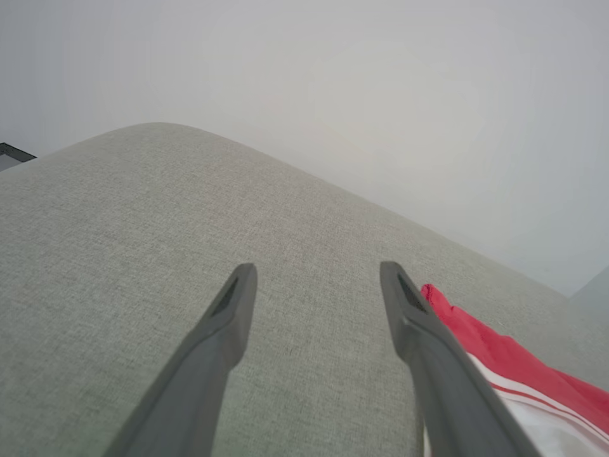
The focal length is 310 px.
Point column 247, row 21 or point column 161, row 84, farther from camera?
=> point column 161, row 84
How far is point column 92, row 278 from where the picture was taken? [metres] A rough figure will do. Number only.
=> 0.19
how far apart point column 182, row 74 and point column 340, row 145
[metres] A rough figure will do. Number only.
=> 0.33
